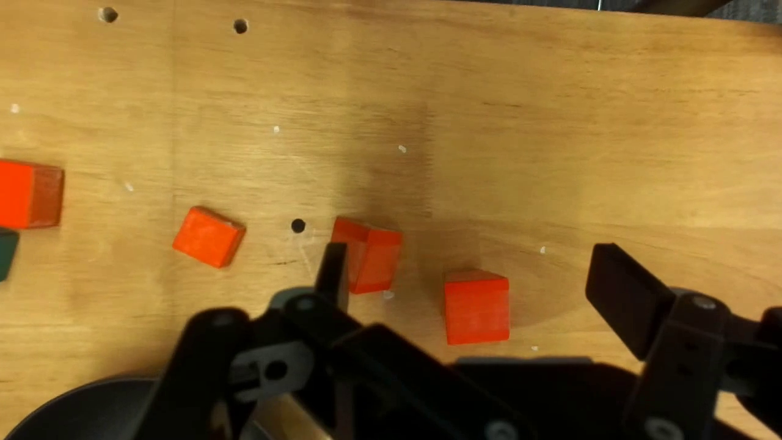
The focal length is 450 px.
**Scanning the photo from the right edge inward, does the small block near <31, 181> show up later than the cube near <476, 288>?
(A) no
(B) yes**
B

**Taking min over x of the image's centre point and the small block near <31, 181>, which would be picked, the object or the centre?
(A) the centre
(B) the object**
B

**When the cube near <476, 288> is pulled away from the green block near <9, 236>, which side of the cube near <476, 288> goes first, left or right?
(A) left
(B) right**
B

